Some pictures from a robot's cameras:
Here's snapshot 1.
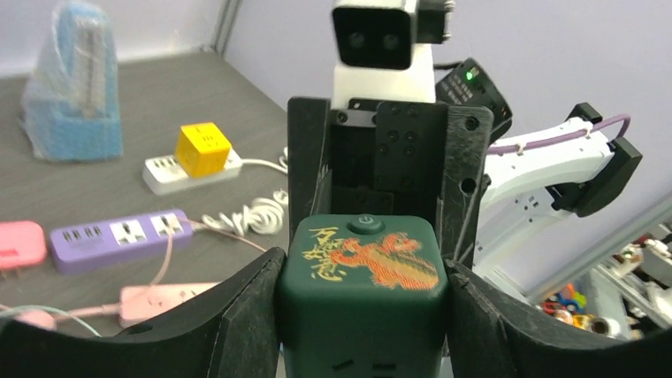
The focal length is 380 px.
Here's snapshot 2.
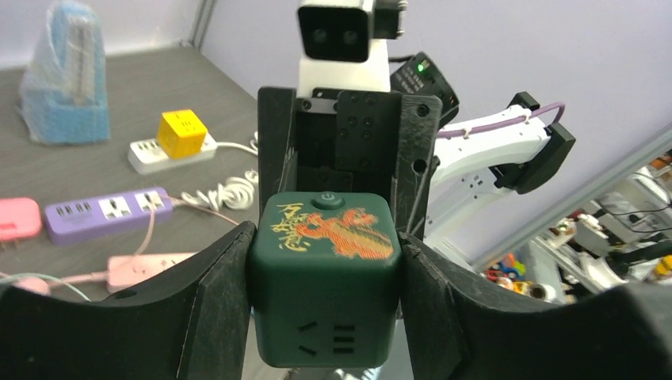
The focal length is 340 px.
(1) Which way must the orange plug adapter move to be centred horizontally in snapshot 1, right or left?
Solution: right
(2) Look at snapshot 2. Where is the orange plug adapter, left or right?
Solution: left
